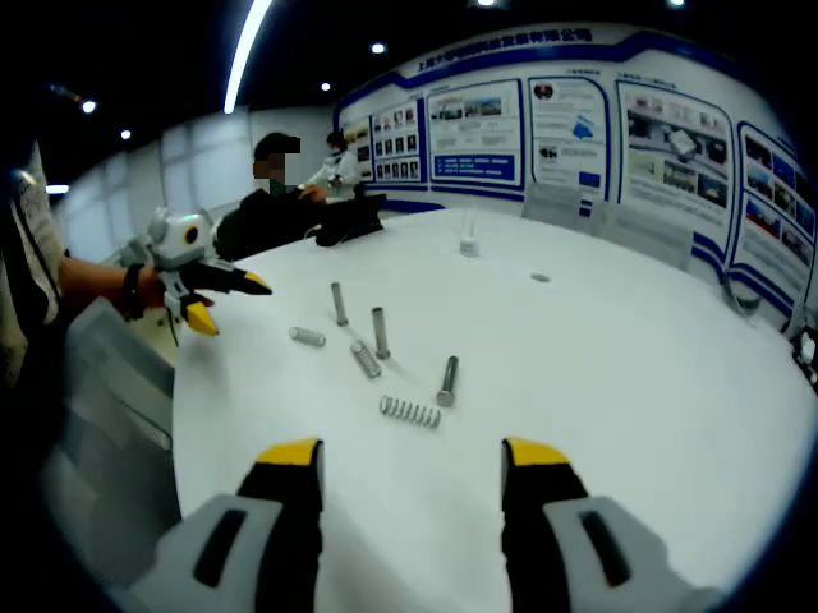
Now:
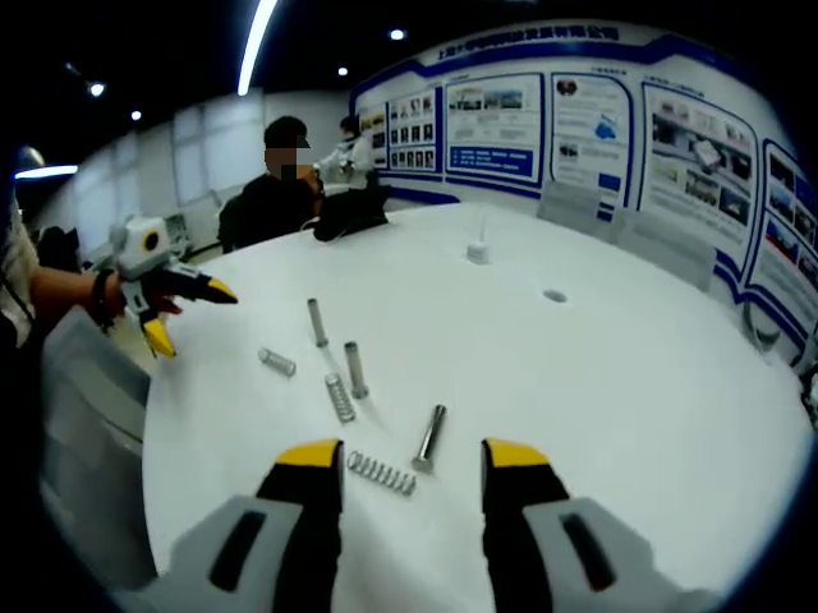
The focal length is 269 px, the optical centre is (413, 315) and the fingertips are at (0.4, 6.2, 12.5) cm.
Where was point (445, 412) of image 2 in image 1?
[457, 363]
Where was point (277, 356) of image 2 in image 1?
[308, 332]
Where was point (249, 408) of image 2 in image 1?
[285, 376]
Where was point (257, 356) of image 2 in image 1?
[287, 335]
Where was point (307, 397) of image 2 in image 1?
[336, 363]
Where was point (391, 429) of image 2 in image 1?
[414, 380]
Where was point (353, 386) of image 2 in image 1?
[378, 349]
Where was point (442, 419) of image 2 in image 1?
[456, 366]
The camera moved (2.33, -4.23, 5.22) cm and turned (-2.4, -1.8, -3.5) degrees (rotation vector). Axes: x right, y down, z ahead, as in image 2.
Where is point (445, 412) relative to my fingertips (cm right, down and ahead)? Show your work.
Match in image 1: (457, 363)
Lens distortion: too large to triangulate
Depth ≈ 21.1 cm
Right of the camera ≈ 2.6 cm
Down from the camera ≈ 8.0 cm
Offset = (right, down, depth) - fingertips = (2.6, 8.0, 21.1) - (0.4, 6.2, 12.5) = (2.2, 1.8, 8.6) cm
Is that point where the fingertips would close? no
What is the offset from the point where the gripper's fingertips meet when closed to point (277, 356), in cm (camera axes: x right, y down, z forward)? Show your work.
Match in image 1: (308, 332)
Lens distortion: too large to triangulate
Depth ≈ 26.7 cm
Right of the camera ≈ -14.9 cm
Down from the camera ≈ 4.5 cm
Offset = (right, down, depth) - fingertips = (-14.9, 4.5, 26.7) - (0.4, 6.2, 12.5) = (-15.3, -1.7, 14.2) cm
Is that point where the fingertips would close? no
